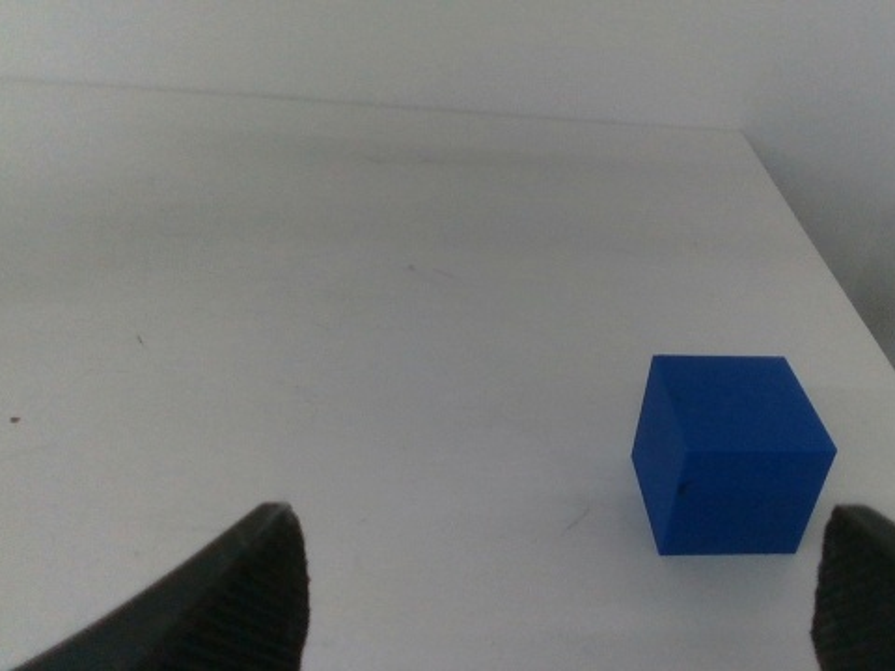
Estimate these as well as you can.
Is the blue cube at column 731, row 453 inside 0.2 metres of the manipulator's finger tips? yes
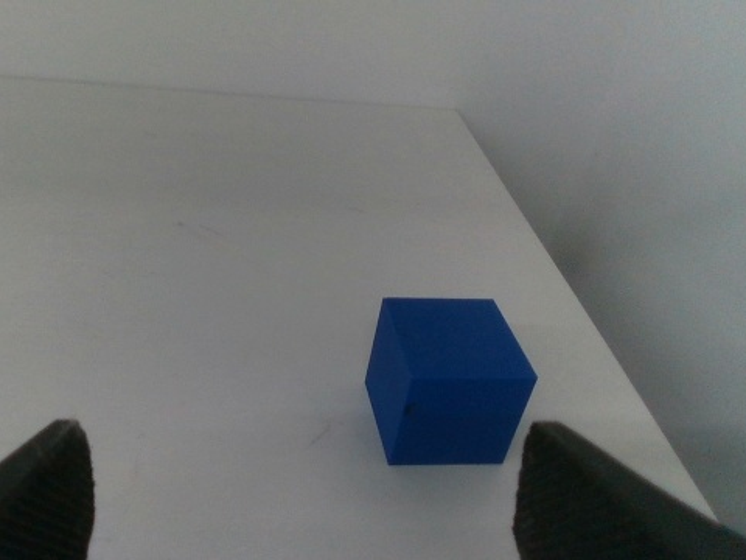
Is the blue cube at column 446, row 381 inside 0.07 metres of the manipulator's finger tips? no
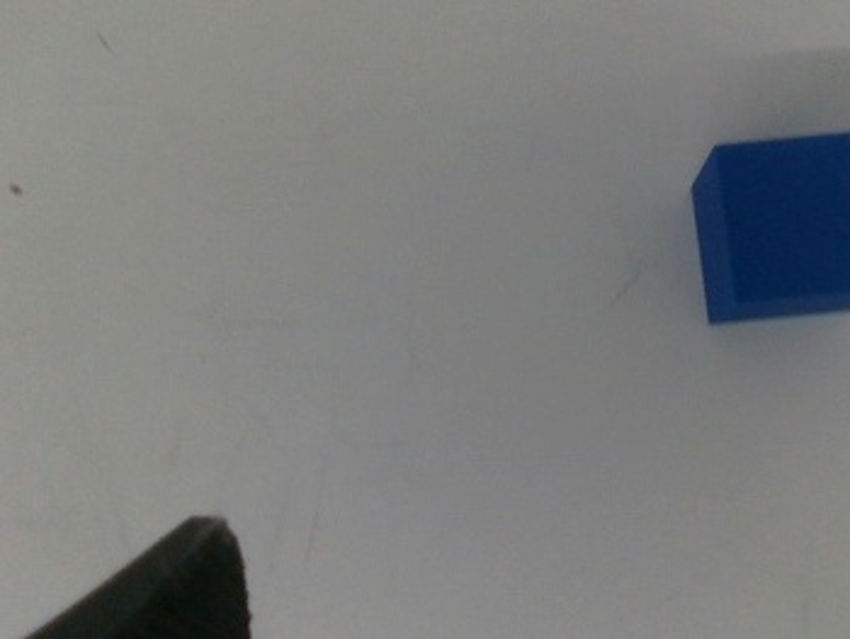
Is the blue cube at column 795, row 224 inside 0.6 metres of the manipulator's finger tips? yes
